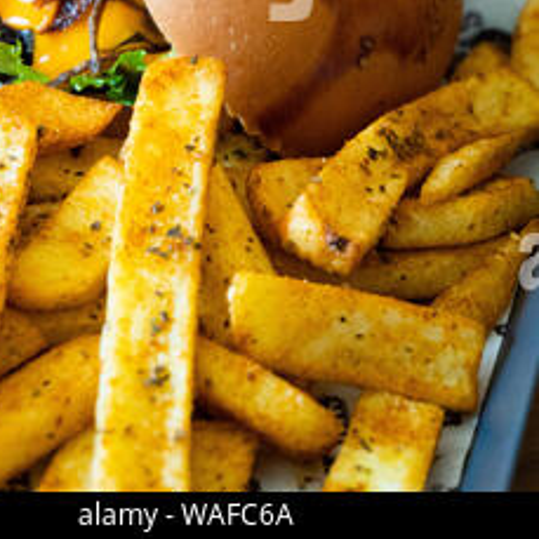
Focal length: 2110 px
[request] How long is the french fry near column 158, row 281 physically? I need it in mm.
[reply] 79 mm
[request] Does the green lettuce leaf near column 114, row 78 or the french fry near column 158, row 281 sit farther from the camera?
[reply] the green lettuce leaf
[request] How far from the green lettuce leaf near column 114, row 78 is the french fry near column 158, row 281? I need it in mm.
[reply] 84 mm
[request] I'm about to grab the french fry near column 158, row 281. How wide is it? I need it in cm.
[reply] 1.6 cm
